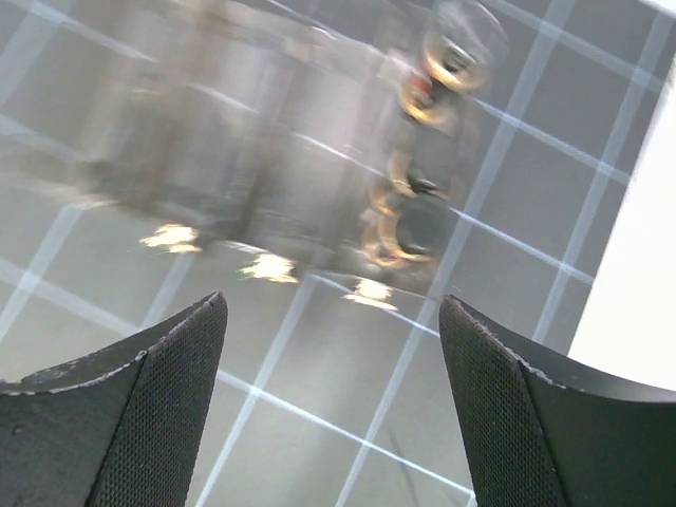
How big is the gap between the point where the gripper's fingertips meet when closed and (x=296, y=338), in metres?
0.215

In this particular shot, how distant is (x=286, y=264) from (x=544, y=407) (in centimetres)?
25.9

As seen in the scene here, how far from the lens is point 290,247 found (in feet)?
1.190

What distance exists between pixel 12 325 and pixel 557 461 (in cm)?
40.6

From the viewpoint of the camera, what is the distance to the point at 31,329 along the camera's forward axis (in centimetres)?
33.6

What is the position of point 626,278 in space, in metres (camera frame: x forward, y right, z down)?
(0.387, 0.272, 0.024)

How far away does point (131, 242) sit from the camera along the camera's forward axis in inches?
13.85

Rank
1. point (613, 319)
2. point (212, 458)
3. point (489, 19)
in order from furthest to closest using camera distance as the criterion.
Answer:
point (613, 319), point (212, 458), point (489, 19)

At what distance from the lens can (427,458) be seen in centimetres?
35.2

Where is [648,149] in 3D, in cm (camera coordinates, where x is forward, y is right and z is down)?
(40.7, 30.7, -10.3)

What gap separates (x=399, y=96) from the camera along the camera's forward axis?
0.388 metres

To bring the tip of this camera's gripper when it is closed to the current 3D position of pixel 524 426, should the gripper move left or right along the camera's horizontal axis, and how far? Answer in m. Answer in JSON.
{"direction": "right", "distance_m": 0.039}

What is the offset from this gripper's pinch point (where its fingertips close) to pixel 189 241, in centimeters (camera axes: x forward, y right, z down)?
(16.5, -11.2, -2.7)

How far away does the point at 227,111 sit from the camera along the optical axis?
37.3 centimetres

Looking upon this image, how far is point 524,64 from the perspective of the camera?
0.406 metres

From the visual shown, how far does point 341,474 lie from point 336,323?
126 millimetres

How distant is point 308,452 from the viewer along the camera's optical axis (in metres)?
0.344

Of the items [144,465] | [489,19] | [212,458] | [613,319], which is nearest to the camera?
[144,465]

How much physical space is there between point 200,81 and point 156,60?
0.144ft

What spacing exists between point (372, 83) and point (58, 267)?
0.320 m

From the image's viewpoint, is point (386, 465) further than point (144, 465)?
Yes

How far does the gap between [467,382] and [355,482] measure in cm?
27.7

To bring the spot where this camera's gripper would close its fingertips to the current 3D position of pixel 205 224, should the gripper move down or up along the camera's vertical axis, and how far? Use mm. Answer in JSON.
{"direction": "up", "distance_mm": 43}

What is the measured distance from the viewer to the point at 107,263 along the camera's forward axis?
348 mm

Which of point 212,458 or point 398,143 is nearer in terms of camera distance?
point 212,458

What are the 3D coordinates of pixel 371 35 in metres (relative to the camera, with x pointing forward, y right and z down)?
(0.394, 0.030, -0.209)
